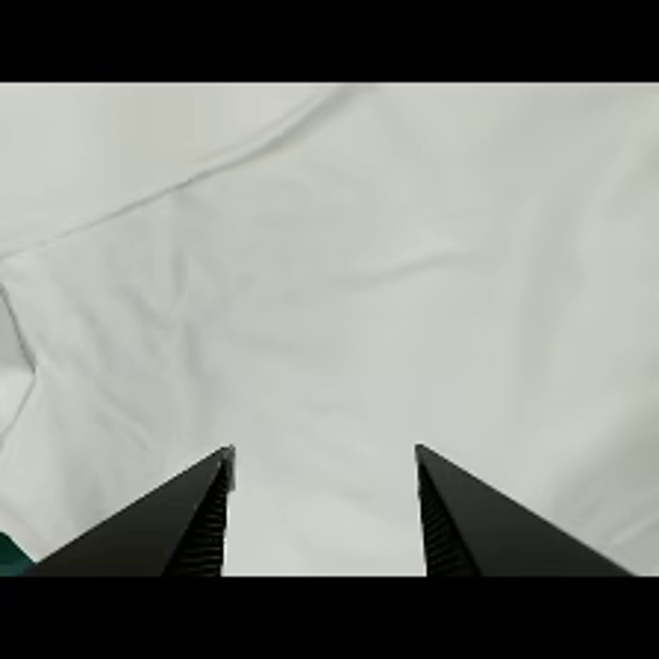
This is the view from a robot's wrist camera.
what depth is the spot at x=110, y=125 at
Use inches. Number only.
15.8
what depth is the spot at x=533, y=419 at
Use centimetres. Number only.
32.4
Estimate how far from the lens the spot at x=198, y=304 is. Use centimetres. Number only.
39.6
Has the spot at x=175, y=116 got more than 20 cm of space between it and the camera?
yes
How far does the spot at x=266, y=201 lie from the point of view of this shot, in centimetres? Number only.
36.7
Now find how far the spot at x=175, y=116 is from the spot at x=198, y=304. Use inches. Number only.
4.2
